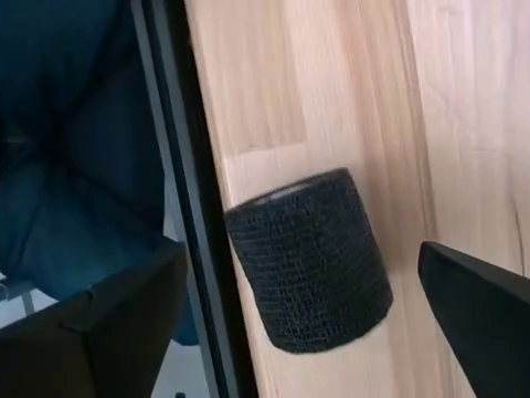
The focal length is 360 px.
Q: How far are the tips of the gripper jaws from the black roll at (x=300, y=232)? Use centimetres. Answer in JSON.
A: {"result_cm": 0.9}
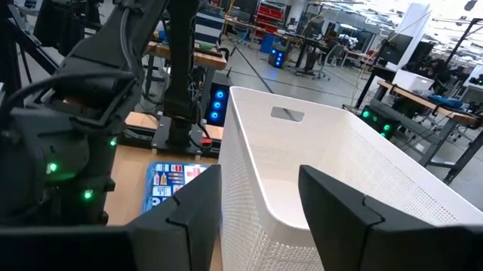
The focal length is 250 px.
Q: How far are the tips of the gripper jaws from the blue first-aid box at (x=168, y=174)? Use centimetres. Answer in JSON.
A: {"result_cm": 39.5}
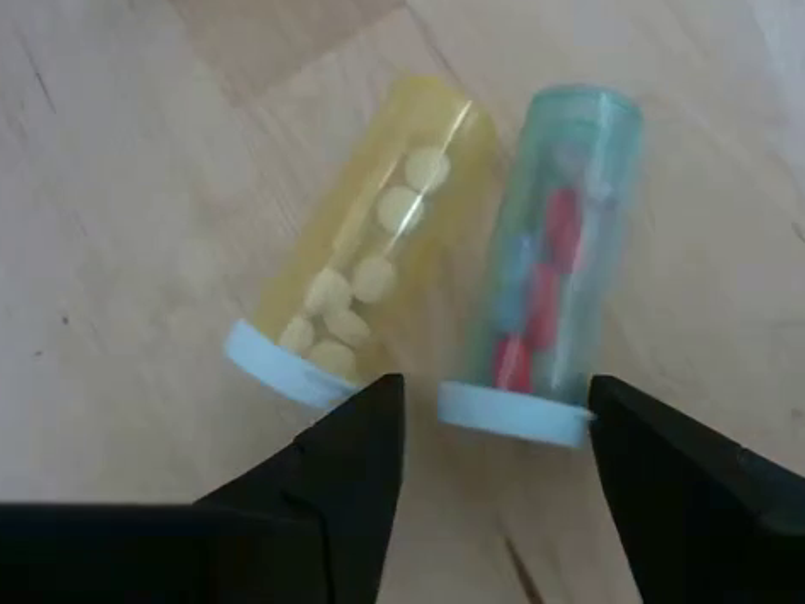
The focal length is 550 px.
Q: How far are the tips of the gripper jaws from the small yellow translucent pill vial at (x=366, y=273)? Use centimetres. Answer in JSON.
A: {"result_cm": 3.7}
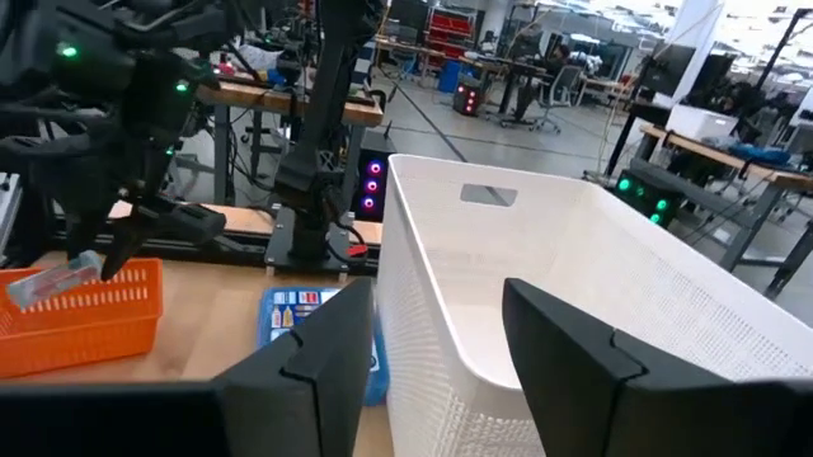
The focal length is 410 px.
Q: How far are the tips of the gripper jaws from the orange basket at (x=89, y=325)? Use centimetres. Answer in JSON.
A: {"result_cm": 41.7}
